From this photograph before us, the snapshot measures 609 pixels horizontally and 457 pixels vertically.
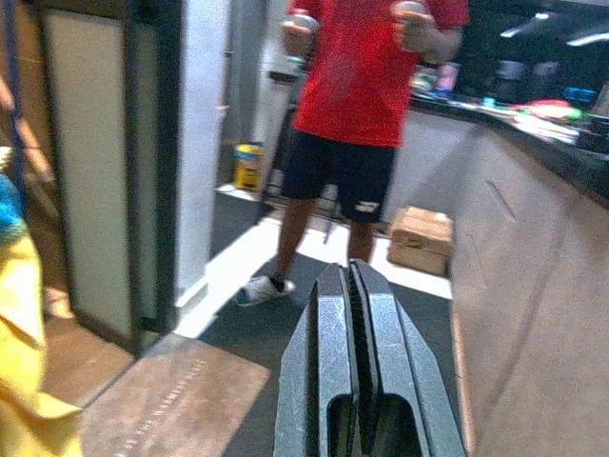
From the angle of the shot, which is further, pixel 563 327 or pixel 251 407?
pixel 251 407

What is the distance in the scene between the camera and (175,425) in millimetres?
1016

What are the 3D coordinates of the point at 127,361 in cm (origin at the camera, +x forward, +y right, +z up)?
(117.5, -53.4, -41.3)

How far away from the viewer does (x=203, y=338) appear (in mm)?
1309

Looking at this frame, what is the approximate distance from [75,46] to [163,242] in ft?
1.799

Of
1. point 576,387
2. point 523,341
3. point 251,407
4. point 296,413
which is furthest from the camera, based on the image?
point 251,407

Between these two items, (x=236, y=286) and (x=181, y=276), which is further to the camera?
(x=236, y=286)

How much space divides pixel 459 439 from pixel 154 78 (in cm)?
105.8

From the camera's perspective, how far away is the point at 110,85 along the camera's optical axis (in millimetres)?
915

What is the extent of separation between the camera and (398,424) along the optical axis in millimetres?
72

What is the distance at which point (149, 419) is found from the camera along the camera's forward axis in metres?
1.018

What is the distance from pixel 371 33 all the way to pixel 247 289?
0.986 m

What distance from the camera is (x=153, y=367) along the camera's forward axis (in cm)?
116.7

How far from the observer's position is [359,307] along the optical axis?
0.091 metres

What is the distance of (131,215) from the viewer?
1.001 meters

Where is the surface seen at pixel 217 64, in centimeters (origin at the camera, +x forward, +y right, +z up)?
(113.8, -25.2, 47.5)

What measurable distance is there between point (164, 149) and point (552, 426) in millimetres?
1056

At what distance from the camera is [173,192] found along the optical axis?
3.628 ft

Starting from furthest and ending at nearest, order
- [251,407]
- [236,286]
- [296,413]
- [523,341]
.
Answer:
1. [236,286]
2. [251,407]
3. [523,341]
4. [296,413]

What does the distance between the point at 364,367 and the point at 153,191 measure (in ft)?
3.585

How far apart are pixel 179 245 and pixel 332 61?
71.8cm

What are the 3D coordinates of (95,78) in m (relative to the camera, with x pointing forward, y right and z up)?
(0.929, -0.499, 0.354)

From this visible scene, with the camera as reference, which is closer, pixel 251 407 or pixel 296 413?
pixel 296 413
